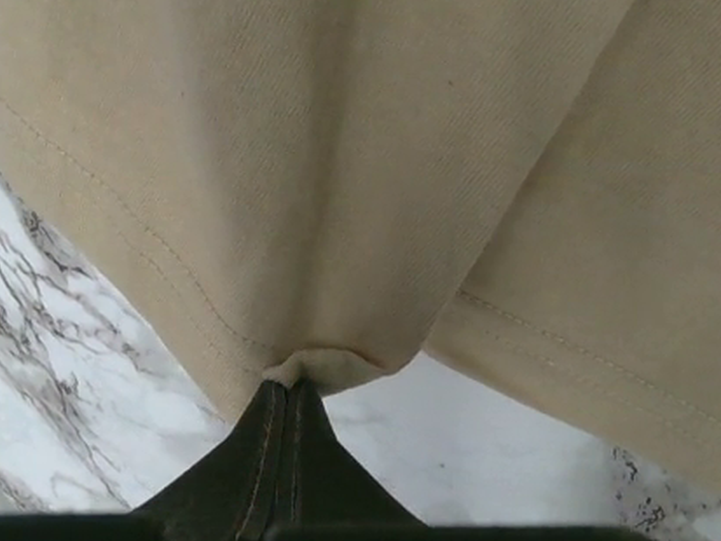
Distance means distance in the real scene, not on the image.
As the crow flies, the point at x=390, y=414 to the point at x=320, y=79 is 104 mm.
In camera coordinates, the point at x=320, y=79 has a depth of 121 mm.
The camera depth at the point at x=288, y=393 is 134 mm.
